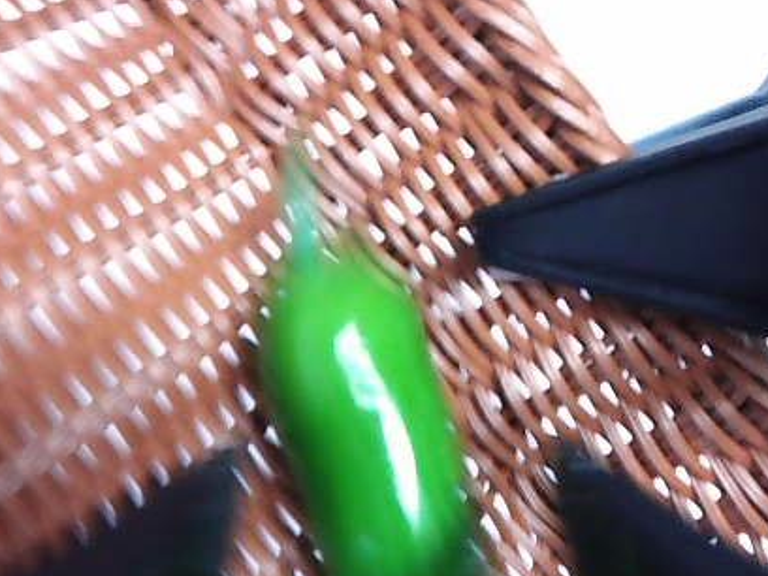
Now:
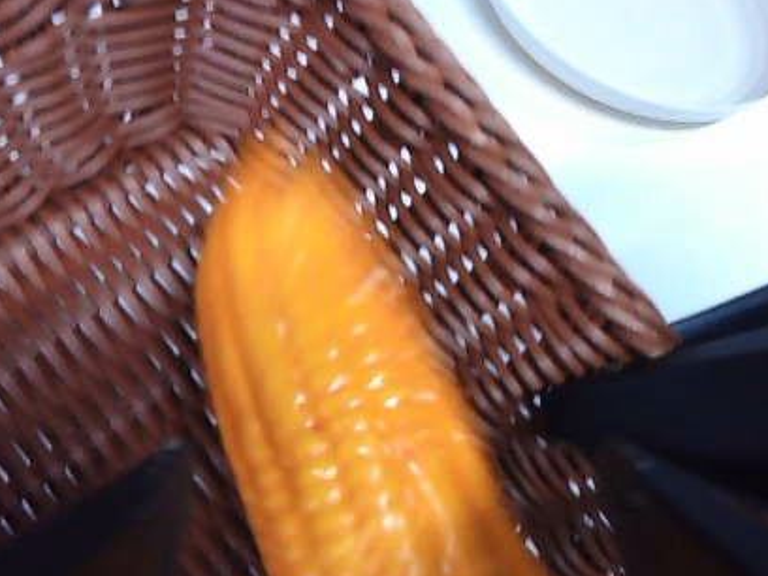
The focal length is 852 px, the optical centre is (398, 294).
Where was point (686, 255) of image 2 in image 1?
hidden
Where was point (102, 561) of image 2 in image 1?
on the gripper
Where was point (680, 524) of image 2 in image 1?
on the gripper
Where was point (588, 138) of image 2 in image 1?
hidden
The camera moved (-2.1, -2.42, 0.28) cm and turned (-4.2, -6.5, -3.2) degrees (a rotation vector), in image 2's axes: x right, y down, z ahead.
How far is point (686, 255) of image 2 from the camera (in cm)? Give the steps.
Same point in image 1: hidden, so can't triangulate
Depth by eye ≈ 40.4 cm
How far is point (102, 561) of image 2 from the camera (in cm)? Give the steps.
Same point in image 1: it moves with the camera, so can't triangulate
Depth by eye ≈ 10.8 cm
